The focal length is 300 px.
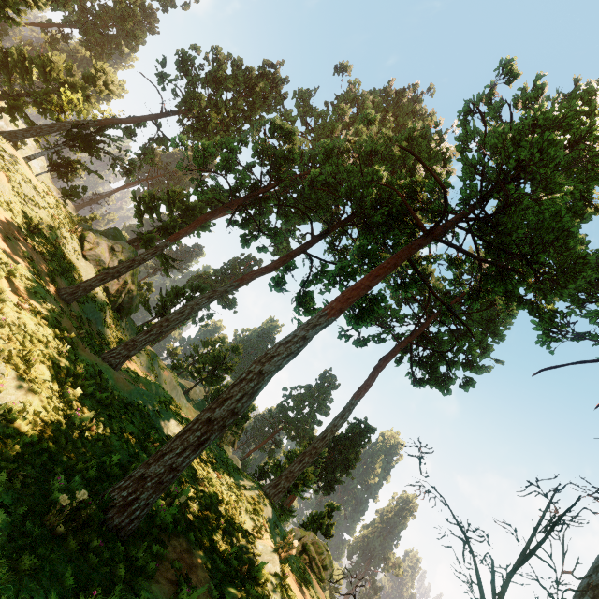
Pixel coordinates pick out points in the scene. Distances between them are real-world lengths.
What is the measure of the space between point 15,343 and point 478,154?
1848 cm

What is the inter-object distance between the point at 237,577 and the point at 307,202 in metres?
19.6

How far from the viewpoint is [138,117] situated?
98.1 feet

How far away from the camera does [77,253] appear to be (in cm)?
2059

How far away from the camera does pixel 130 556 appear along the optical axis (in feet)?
20.0

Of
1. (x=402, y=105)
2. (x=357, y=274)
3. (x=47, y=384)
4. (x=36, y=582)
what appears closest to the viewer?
(x=36, y=582)

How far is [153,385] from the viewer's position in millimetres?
18453

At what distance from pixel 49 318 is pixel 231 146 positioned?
42.1ft

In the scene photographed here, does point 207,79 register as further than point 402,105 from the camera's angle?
No

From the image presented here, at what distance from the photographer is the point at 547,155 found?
9203 millimetres

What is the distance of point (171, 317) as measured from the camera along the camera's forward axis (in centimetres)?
1562

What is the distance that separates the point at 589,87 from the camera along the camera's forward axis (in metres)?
13.1

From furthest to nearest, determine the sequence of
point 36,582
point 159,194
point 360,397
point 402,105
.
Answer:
1. point 159,194
2. point 402,105
3. point 360,397
4. point 36,582

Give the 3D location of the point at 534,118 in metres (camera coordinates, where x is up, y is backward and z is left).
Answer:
(6.85, -11.34, -8.91)

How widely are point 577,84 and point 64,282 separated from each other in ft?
104

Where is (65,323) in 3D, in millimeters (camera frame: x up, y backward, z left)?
(-935, -11734, 9186)

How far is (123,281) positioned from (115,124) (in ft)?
54.7

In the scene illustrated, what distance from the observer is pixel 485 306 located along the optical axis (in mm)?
23719

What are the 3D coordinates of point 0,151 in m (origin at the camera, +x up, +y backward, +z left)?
(8.41, -16.98, 16.96)

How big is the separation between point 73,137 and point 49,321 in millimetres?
26908

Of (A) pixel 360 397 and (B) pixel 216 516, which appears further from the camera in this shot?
(A) pixel 360 397

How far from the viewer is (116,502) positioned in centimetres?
643

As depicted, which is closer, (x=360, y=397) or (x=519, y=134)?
(x=519, y=134)
